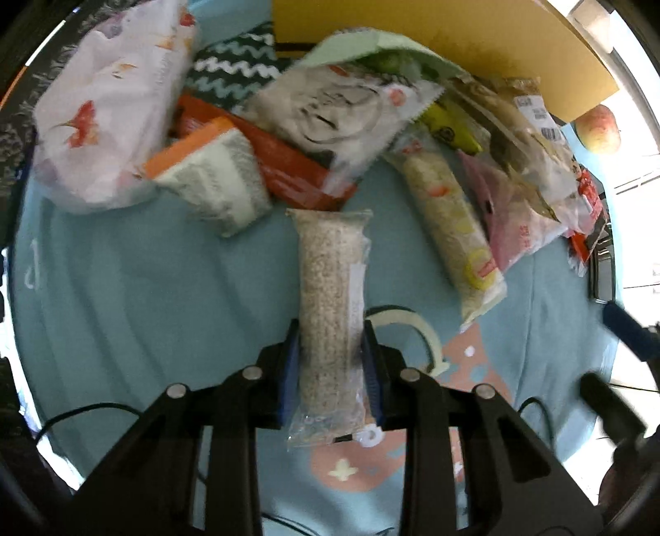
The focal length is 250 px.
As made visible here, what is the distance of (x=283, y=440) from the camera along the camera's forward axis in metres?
0.12

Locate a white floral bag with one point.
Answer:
(111, 103)

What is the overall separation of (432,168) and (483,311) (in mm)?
91

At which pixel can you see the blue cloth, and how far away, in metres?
[144, 289], 0.128 metres

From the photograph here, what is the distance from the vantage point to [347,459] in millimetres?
126

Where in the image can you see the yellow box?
(453, 54)

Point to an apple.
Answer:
(597, 128)

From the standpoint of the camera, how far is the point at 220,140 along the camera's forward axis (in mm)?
97

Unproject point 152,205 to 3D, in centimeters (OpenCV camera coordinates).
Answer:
(-11.4, -3.7, 13.3)

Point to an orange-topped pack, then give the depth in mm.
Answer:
(210, 182), 99 mm

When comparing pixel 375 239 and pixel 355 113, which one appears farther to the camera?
pixel 375 239

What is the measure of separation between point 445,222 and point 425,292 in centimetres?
4.3

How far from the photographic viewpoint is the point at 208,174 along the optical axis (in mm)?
96

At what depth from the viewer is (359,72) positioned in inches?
4.00

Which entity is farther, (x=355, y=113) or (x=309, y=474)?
(x=309, y=474)

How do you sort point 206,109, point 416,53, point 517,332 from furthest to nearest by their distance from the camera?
point 517,332 → point 206,109 → point 416,53

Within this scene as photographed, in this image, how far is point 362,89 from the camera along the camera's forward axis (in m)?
0.10

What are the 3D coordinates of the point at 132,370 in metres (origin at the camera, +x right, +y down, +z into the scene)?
(-0.130, 0.071, 0.119)

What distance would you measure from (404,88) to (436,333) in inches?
5.39

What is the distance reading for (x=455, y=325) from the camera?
14.3 cm

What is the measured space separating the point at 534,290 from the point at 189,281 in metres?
0.24

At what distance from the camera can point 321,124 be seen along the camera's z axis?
4.06 inches

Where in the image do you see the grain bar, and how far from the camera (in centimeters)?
(330,289), 10.8 centimeters
